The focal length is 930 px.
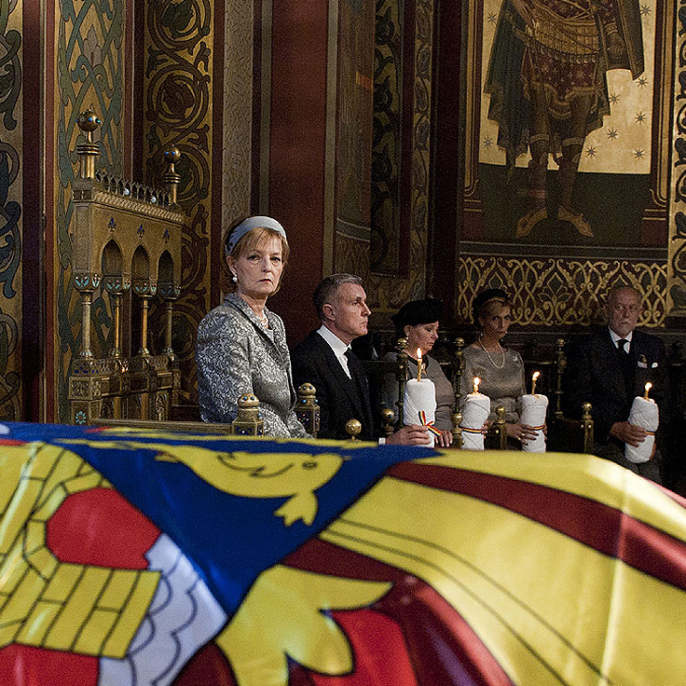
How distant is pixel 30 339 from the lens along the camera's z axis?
3.22 metres

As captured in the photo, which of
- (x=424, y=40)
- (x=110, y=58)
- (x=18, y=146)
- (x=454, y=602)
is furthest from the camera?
(x=424, y=40)

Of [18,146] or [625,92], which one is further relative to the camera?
[625,92]

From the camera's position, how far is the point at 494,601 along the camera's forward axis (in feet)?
3.32

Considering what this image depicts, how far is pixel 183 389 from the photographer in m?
4.45

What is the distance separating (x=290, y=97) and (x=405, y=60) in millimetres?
1580

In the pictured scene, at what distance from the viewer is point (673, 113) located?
20.3ft

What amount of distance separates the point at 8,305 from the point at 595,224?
13.8ft

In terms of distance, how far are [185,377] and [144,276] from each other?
1.35m

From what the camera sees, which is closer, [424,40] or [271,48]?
[271,48]

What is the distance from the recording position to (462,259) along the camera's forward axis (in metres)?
6.11

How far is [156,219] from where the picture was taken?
3195 millimetres

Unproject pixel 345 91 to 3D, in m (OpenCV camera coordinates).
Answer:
(0.01, -1.31, 4.84)

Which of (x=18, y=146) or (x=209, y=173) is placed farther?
(x=209, y=173)

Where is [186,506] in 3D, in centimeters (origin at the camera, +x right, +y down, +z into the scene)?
(-20, 21, 116)

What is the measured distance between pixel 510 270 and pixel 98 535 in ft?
17.2

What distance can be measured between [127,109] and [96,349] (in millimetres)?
1239

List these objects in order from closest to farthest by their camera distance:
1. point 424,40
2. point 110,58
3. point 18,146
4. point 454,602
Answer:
1. point 454,602
2. point 18,146
3. point 110,58
4. point 424,40

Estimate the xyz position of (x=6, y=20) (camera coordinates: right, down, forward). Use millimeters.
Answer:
(-1140, -1092, 3141)

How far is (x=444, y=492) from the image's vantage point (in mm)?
1114

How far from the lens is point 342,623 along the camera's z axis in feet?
3.28

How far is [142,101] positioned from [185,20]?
0.44m

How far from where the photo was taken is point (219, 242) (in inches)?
176
